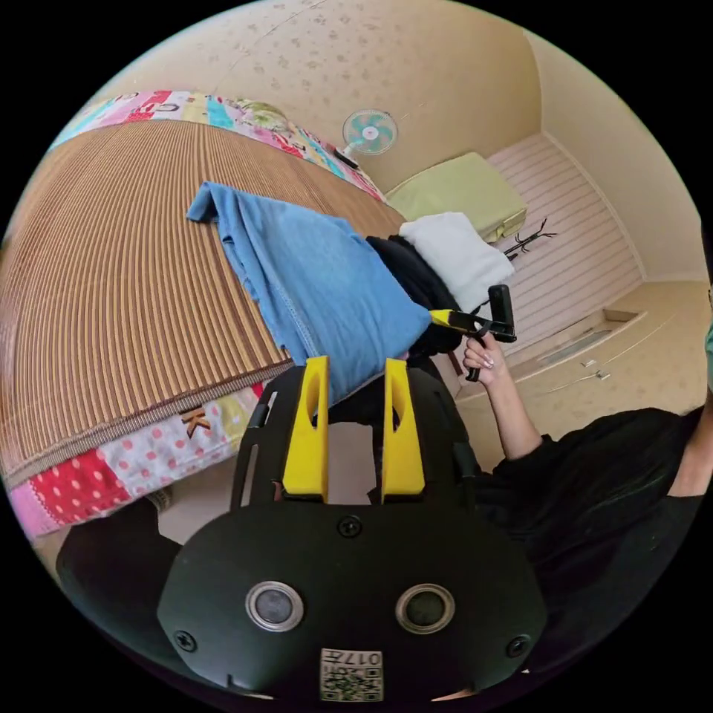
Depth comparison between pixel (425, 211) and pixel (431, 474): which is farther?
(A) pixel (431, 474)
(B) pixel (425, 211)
B
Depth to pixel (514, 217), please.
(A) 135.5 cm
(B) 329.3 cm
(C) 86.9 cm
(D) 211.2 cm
A
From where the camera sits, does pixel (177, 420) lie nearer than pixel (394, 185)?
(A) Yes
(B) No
A
